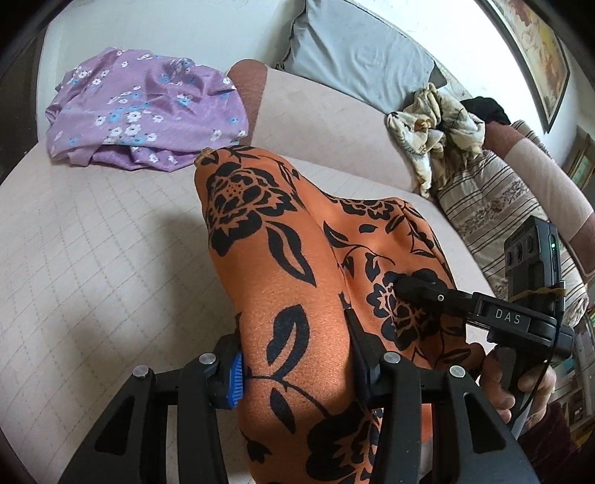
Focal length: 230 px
- how far is point x=218, y=175 from point x=224, y=226 in real life
Report lengths in inches.
- 2.0 inches
- What is the distance between the camera and point x=224, y=226 (inches)?
- 4.8 inches
- distance from point x=155, y=354 to point x=356, y=161 (inches)?
- 26.8 inches
